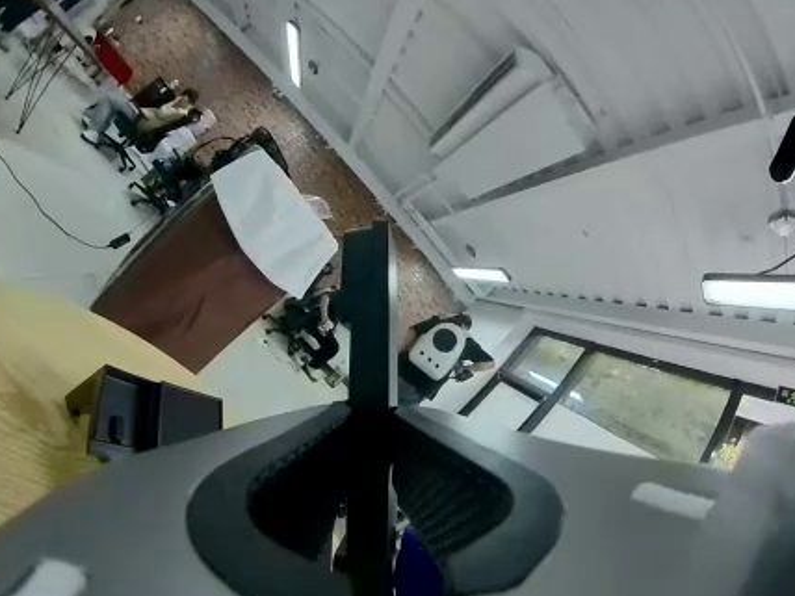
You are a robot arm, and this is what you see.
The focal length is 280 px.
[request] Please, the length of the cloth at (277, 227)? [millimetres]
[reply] Approximately 431 millimetres.
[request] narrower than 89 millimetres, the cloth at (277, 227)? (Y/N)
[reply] N.
